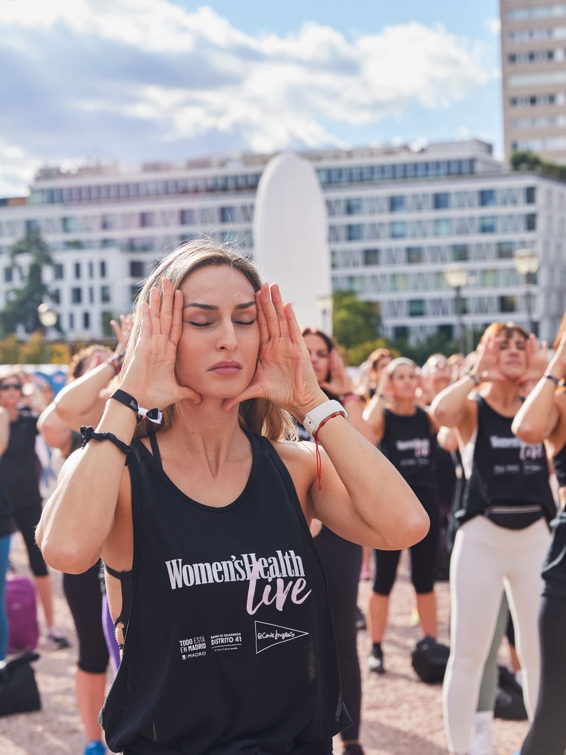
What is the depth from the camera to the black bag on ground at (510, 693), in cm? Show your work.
Edges: (505, 666), (505, 720)
Physical size across the line of sight ≈ 34.0 cm
Apparent size = 720 - 666 = 54 px
Focal length ≈ 1060 px
Depth = focal length * physical size / apparent size = 1060 * 34.0 / 54 = 667.4 cm
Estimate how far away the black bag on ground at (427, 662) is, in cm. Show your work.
Edges: (429, 636), (429, 684)
Physical size across the line of sight ≈ 34.1 cm
Apparent size = 684 - 636 = 48 px
Depth = focal length * physical size / apparent size = 1060 * 34.1 / 48 = 753.0 cm
